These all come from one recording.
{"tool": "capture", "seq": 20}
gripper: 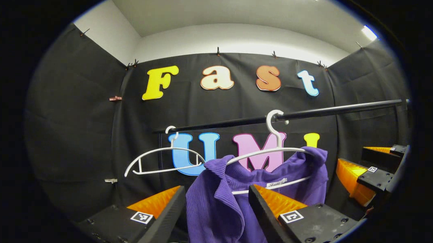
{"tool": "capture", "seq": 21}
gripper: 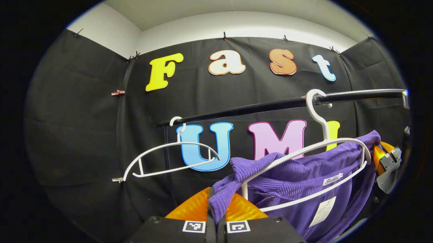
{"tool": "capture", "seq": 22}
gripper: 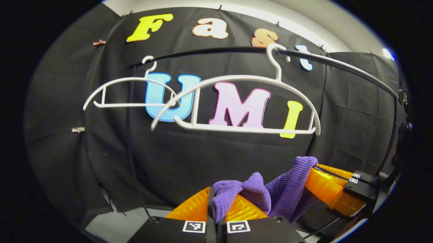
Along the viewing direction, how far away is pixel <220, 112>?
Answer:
That's 67.9 cm.
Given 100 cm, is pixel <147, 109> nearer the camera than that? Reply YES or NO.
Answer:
YES
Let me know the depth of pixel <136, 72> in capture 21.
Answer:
It's about 87.6 cm away.
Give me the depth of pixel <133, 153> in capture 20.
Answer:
Around 80.9 cm.
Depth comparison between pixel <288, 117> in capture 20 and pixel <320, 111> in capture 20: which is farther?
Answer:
Pixel <288, 117> in capture 20, by depth.
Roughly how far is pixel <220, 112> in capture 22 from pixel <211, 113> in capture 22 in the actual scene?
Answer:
About 5.0 cm.
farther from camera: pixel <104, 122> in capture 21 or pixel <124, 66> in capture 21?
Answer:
The farther one is pixel <124, 66> in capture 21.
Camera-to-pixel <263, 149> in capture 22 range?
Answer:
Looks like 72.3 cm.
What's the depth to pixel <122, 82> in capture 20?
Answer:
94.2 cm.
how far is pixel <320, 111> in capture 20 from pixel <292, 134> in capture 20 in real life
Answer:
Approximately 58.0 cm.
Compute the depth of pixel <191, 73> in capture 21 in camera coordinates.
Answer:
It's about 79.7 cm away.
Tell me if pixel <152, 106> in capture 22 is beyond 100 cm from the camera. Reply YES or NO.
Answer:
NO
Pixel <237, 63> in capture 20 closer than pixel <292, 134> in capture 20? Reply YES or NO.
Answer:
NO
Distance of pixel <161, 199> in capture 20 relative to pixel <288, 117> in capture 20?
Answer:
The distance is about 26.8 cm.
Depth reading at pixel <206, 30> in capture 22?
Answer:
The camera is 65.3 cm from pixel <206, 30> in capture 22.
